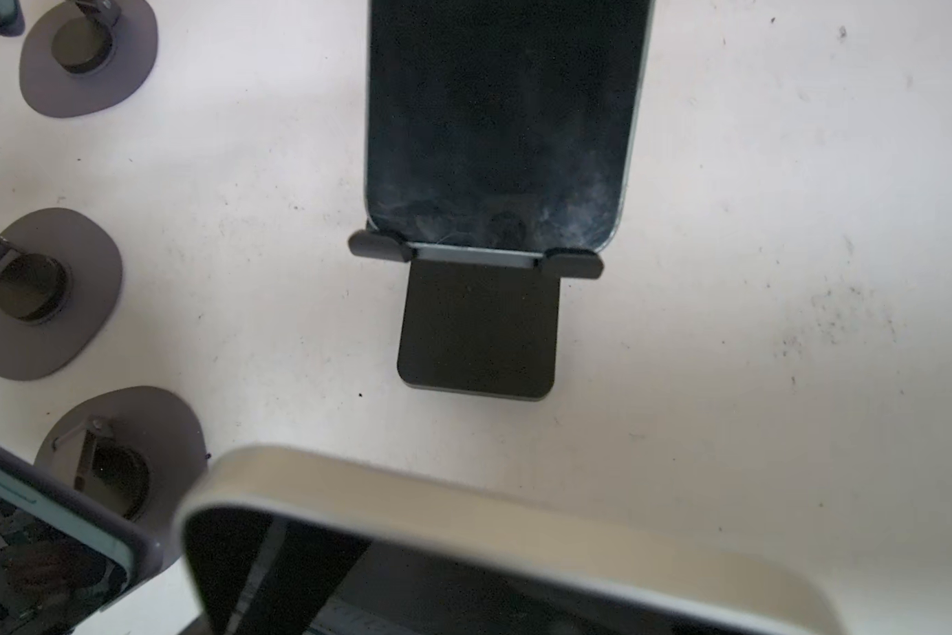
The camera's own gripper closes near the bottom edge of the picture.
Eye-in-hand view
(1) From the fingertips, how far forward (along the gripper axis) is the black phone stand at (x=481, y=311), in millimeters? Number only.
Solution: 138
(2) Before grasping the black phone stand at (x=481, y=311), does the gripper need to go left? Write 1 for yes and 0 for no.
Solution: 0
